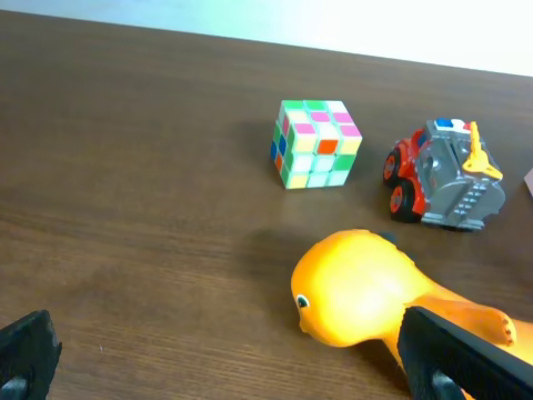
Teleop here, how wide is the toy car at x=442, y=172 so I can set the jaws in centimeters?
Answer:
9.3 cm
Estimate how far from the lens the yellow toy at x=358, y=282 is. In centimeters, please.
Answer:
19.2 cm
What's the depth to the toy car at x=442, y=172 in centimeters?
Answer:
26.4 cm
Camera distance of the coloured cube at x=315, y=135 in centimeters?
Answer:
28.7 cm
The yellow toy at x=358, y=282 and the toy car at x=442, y=172: distance in centimeters?
Answer:
13.1 cm
